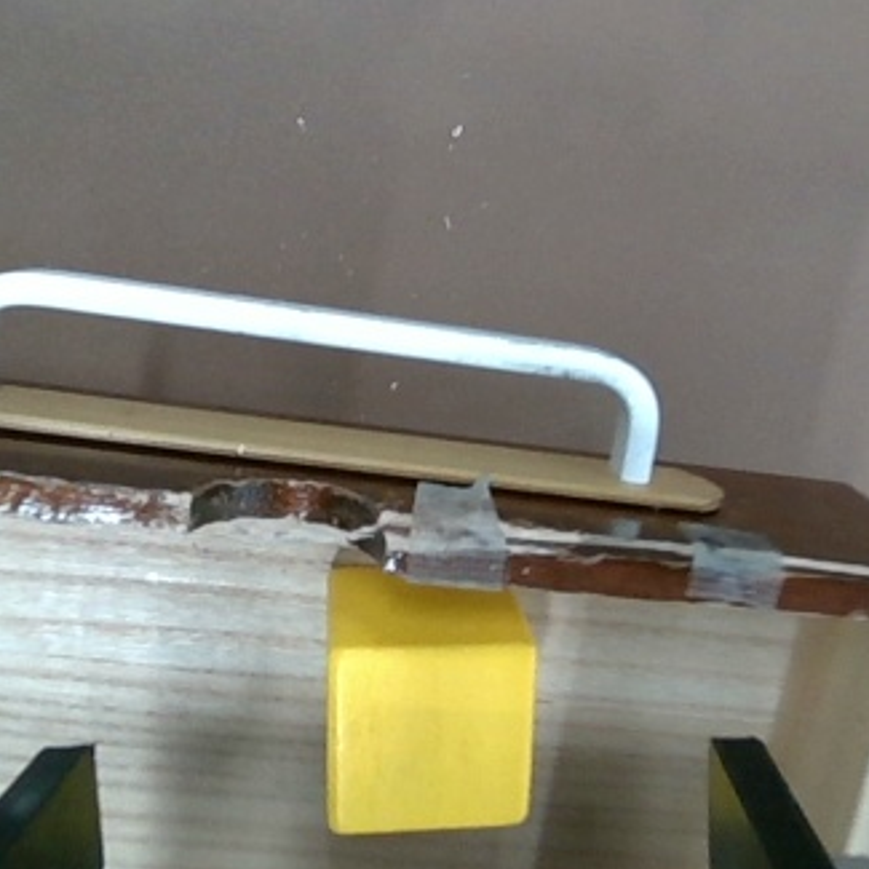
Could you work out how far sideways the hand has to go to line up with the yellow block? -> right: 0.2 cm
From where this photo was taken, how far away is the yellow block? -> 23.7 cm
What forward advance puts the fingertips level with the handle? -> 7.0 cm
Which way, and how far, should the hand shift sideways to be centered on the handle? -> left: 8.5 cm
